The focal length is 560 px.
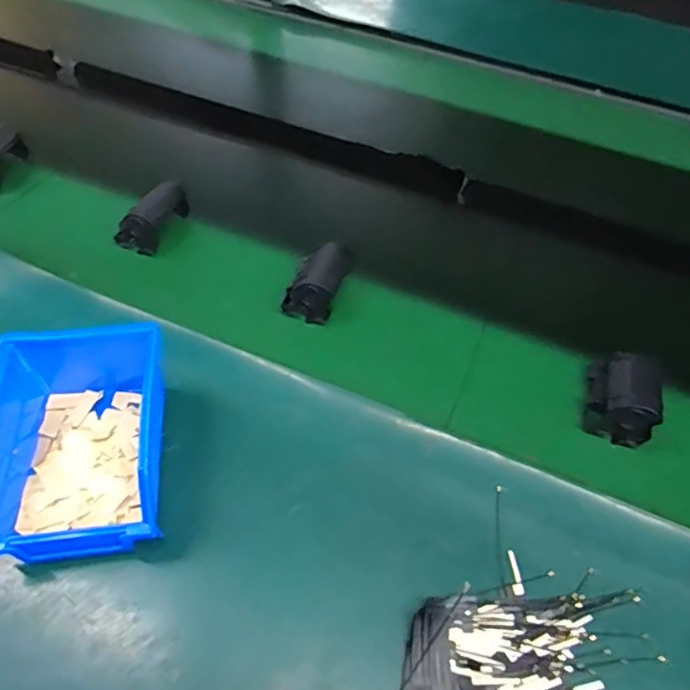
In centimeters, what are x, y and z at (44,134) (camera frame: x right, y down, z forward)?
(-41.2, -28.8, 76.9)

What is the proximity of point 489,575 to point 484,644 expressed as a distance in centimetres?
4.4

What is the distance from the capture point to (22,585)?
1.181 ft

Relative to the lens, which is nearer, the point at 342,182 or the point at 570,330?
the point at 570,330

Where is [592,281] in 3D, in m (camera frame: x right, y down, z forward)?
(0.272, -0.069, 0.615)

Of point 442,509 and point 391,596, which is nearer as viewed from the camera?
point 391,596

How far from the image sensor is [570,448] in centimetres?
45.2

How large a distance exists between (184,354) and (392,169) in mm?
363

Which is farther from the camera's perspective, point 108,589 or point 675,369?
point 675,369

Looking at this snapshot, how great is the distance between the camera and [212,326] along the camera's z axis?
50.5cm

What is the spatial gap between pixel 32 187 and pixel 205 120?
241 mm

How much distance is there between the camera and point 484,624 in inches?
13.85

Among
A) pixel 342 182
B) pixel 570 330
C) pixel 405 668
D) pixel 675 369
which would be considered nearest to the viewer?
pixel 405 668

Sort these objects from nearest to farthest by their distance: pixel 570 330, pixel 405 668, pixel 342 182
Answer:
pixel 405 668
pixel 570 330
pixel 342 182

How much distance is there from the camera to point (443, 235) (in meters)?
0.662

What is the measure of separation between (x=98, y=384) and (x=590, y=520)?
1.252 feet

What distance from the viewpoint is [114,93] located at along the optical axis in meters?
0.763

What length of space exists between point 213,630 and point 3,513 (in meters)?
0.156

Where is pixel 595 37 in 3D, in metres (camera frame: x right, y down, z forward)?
(0.407, -0.501, 0.911)

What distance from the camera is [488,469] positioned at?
1.352ft

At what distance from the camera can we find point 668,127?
2.525ft

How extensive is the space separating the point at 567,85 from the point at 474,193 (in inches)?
12.70

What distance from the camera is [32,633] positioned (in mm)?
341
